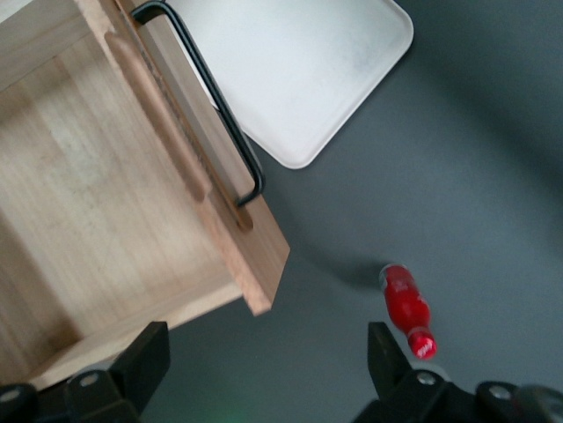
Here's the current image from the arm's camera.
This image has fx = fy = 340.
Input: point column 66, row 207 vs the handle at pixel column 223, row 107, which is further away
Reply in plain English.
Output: Point column 66, row 207, it's more distant.
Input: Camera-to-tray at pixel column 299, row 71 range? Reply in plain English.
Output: That's 19.5 inches.
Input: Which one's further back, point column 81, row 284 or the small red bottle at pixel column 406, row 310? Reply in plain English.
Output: The small red bottle at pixel column 406, row 310, by depth.
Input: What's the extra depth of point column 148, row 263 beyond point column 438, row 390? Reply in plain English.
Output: About 10.1 inches further away.
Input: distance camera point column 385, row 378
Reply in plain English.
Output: Approximately 4.2 inches.
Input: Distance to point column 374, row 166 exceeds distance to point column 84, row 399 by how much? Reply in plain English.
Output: Point column 374, row 166 sits 16.7 inches further back.
